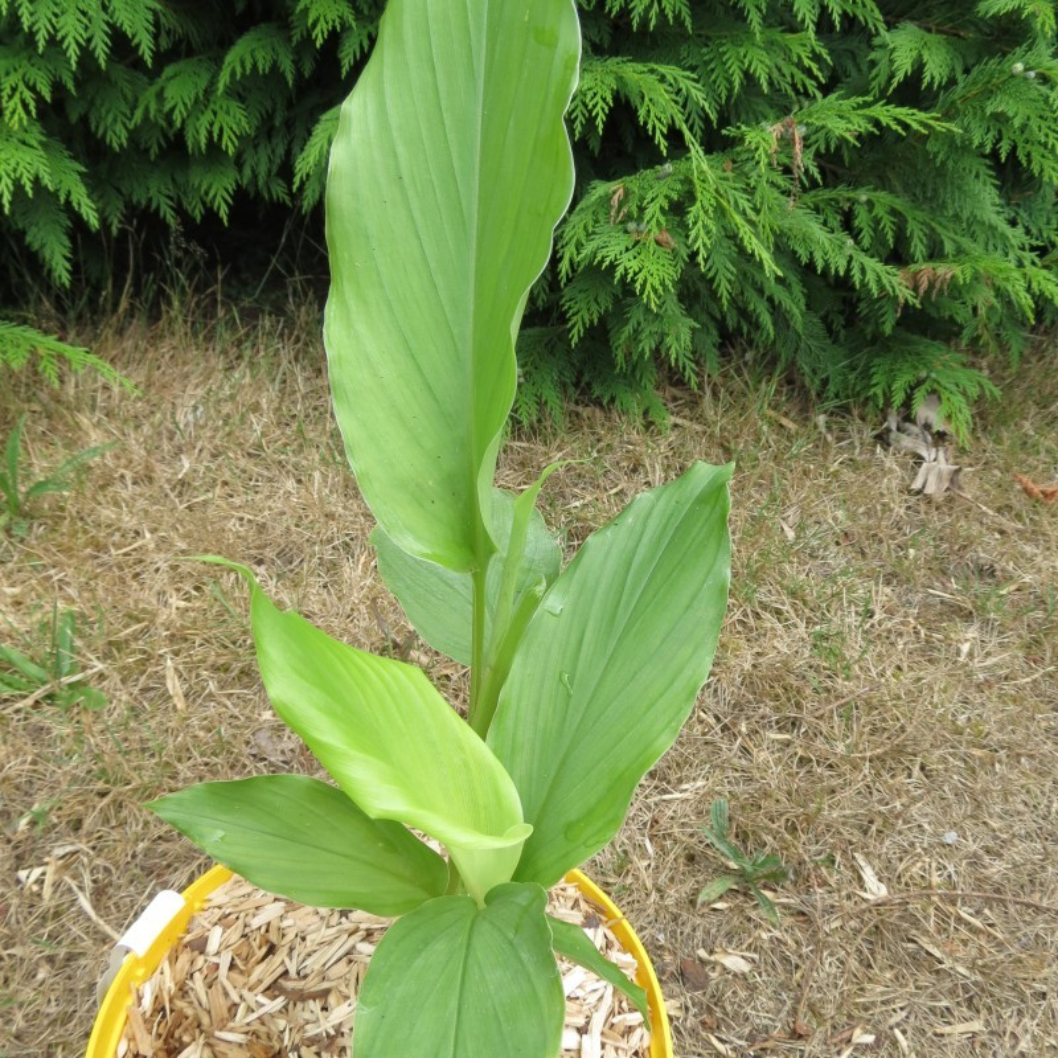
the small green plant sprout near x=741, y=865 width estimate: 0.059m
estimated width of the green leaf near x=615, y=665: 0.081m
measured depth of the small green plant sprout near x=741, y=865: 1.009m
